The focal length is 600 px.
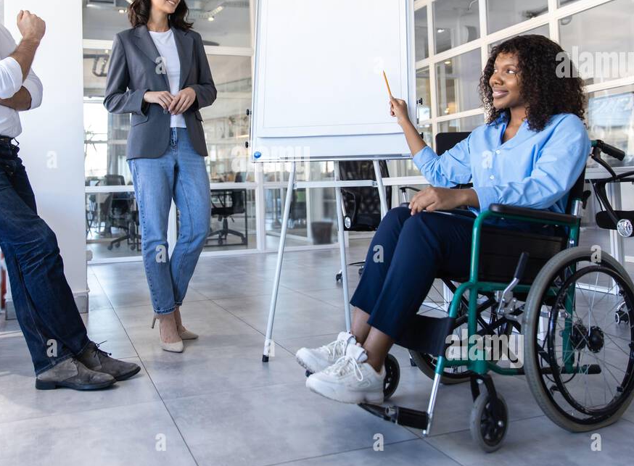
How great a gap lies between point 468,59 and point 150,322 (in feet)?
17.7

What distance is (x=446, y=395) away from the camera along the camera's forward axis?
1.99 metres

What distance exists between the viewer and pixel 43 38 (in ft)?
10.7

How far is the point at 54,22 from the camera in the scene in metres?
3.22

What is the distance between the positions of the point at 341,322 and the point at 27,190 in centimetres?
161

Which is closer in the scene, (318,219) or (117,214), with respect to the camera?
(117,214)

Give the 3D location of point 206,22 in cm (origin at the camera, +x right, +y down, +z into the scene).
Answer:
(-137, -261, 724)

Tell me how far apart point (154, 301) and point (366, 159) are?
1.06m

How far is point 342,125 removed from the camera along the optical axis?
2249 mm

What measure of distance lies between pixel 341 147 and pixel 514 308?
35.4 inches

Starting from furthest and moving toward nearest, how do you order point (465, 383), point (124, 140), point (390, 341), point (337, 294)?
point (124, 140), point (337, 294), point (465, 383), point (390, 341)

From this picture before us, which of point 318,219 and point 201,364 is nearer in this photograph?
point 201,364

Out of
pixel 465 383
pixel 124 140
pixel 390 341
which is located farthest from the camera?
pixel 124 140

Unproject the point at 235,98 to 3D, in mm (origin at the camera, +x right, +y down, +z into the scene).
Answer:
(-922, -1515, 6653)

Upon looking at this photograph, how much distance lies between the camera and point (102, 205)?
247 inches

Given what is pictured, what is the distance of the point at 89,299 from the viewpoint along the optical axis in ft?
12.5

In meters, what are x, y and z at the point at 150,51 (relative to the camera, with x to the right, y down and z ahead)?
(-0.70, -0.77, 2.46)

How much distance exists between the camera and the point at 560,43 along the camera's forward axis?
570cm

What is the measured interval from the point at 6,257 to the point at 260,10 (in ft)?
4.33

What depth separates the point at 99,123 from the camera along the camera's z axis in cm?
625

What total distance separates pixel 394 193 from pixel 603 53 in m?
2.37

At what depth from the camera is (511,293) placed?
1.60 metres
